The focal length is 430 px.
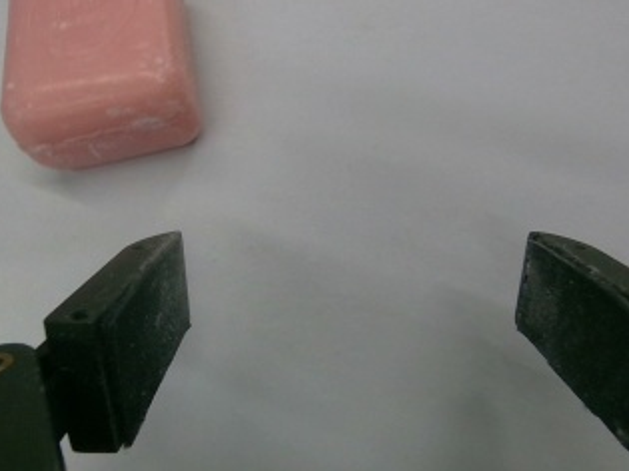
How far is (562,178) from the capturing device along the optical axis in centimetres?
12.8

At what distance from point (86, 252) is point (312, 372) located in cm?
7.6

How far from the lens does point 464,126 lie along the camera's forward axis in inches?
5.41

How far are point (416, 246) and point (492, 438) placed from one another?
51mm

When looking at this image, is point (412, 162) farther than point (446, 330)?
Yes

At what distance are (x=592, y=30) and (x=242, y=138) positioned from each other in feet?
0.417

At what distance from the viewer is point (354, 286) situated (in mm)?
119

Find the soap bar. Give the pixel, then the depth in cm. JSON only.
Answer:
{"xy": [102, 76], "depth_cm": 11.7}

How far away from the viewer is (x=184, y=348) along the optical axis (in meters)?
0.116

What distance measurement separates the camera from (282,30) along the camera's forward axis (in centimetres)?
16.0

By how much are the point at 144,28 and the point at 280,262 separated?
77 mm

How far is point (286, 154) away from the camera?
138 mm

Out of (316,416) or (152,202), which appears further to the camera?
(152,202)

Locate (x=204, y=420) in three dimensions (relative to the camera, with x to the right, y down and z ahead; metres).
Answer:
(-0.028, 0.046, 0.109)

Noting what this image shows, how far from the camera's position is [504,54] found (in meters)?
0.148

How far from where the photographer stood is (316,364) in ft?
0.368

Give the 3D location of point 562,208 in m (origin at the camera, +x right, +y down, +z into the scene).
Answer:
(0.072, -0.008, 0.124)
